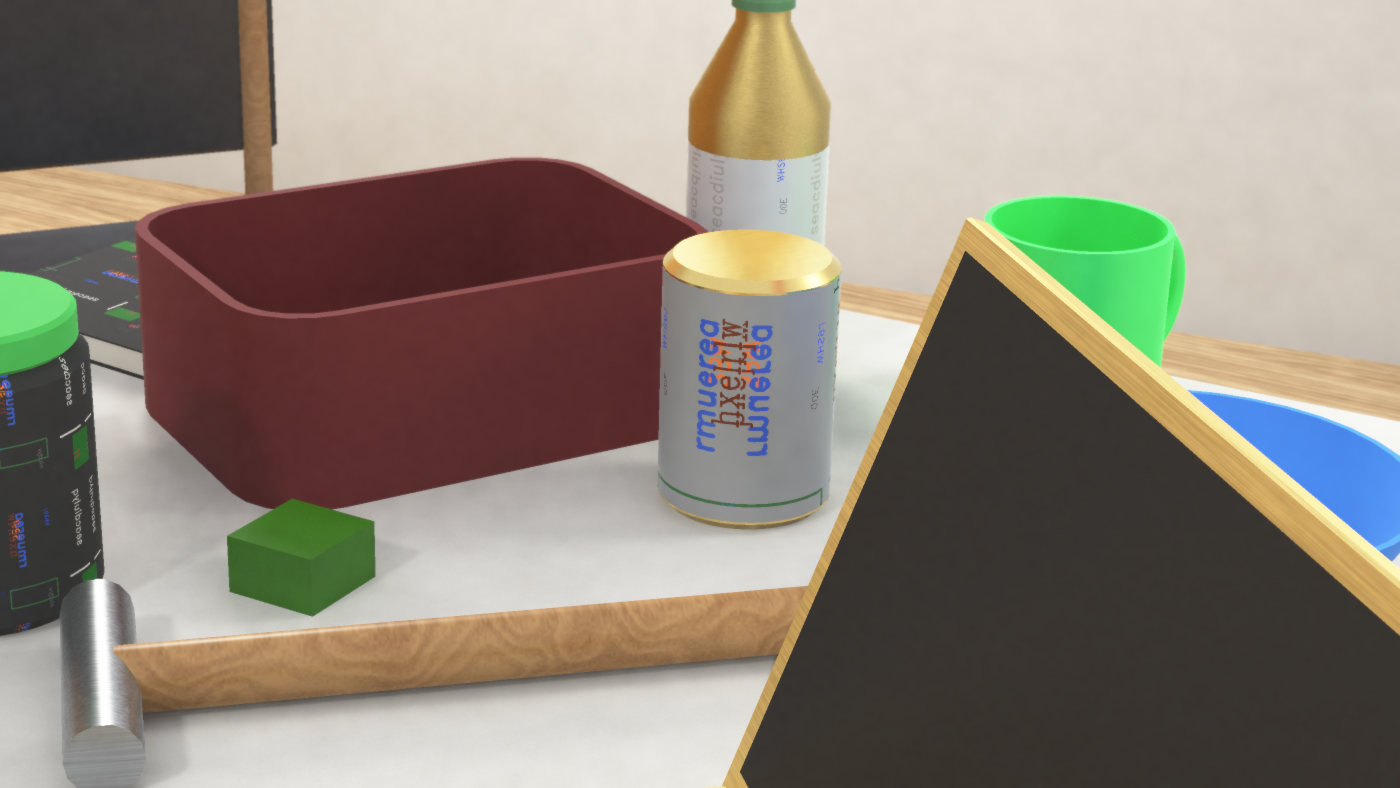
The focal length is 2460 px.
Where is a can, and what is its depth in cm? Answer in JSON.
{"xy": [747, 377], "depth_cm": 99.8}
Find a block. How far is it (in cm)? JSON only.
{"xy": [301, 557], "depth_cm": 93.6}
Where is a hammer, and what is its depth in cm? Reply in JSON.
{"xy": [368, 659], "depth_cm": 87.4}
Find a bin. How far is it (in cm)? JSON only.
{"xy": [409, 358], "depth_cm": 102.9}
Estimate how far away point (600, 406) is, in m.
1.09
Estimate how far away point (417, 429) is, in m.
1.04
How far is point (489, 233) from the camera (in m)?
1.22
